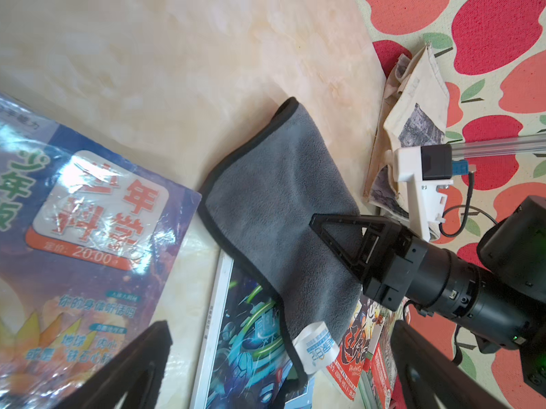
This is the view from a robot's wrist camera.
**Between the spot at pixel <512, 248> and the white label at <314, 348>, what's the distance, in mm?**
approx. 187 mm

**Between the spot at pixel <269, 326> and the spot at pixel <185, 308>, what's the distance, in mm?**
approx. 102 mm

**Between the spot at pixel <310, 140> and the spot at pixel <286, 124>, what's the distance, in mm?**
approx. 32 mm

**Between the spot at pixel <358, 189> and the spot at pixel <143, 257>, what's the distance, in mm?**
approx. 370 mm

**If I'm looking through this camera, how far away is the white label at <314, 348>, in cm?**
approx. 23.2 cm

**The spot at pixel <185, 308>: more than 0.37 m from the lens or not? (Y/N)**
N

